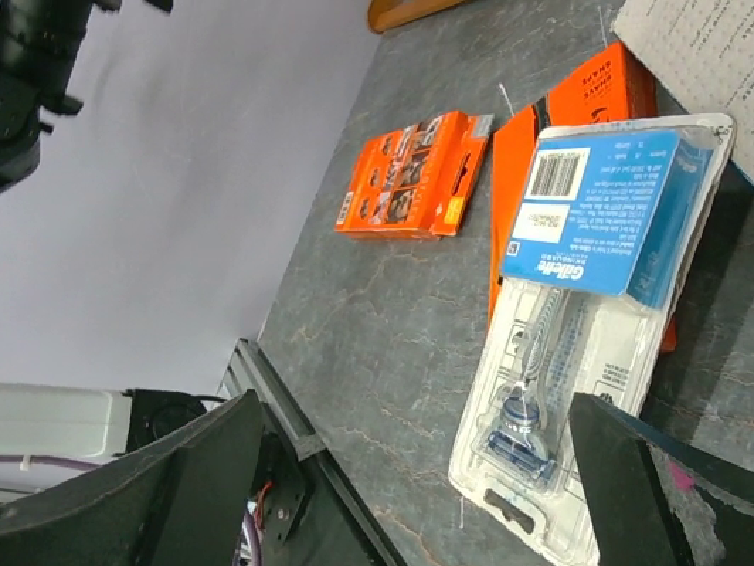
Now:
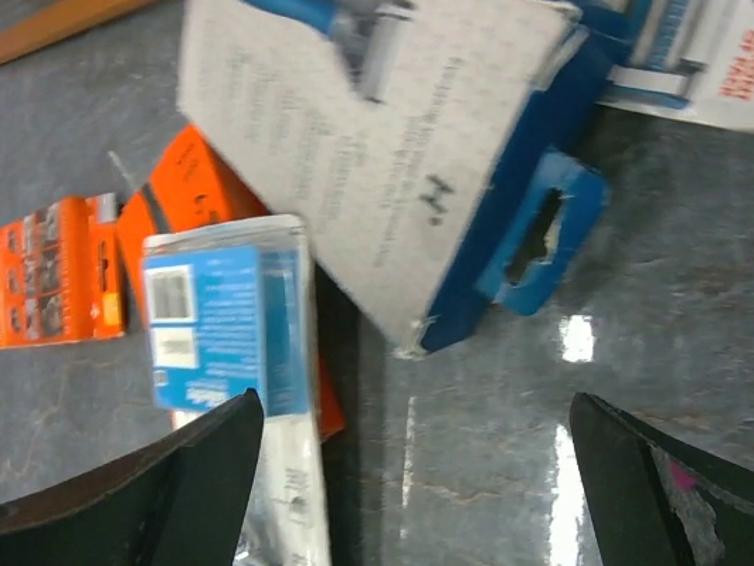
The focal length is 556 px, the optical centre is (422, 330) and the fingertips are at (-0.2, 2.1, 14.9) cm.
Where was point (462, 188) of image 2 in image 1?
out of view
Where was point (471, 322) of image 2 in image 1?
out of view
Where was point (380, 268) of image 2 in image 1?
out of view
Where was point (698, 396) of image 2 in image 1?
out of view
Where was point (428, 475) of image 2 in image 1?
out of view
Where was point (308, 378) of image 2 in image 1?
[677, 274]
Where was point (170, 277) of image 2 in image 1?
[564, 158]
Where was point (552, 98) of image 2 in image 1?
out of view
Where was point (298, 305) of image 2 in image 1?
[695, 202]
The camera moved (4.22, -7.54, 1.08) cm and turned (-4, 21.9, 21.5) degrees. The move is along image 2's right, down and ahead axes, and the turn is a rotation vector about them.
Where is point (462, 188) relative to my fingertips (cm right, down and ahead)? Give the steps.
Match in image 1: out of view, so can't triangulate
Estimated depth ~ 15.7 cm
Right of the camera = (x - centre x) * depth / focal length = (462 - 422) * 15.7 / 556 = 1.1 cm
Down from the camera = (y - centre y) * depth / focal length = (188 - 330) * 15.7 / 556 = -4.0 cm
From the fingertips = (right, down, depth) - fingertips = (1.1, -4.0, 15.7) - (-0.2, 2.1, 14.9) = (1.3, -6.1, 0.8) cm
Would closing now pinch that exact spot? no
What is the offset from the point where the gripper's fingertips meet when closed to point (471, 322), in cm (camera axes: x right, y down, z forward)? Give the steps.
Match in image 1: out of view, so can't triangulate
Estimated depth ~ 20.3 cm
Right of the camera = (x - centre x) * depth / focal length = (471 - 422) * 20.3 / 556 = 1.8 cm
Down from the camera = (y - centre y) * depth / focal length = (322 - 330) * 20.3 / 556 = -0.3 cm
From the fingertips = (right, down, depth) - fingertips = (1.8, -0.3, 20.3) - (-0.2, 2.1, 14.9) = (2.0, -2.4, 5.4) cm
Would closing now pinch that exact spot? no
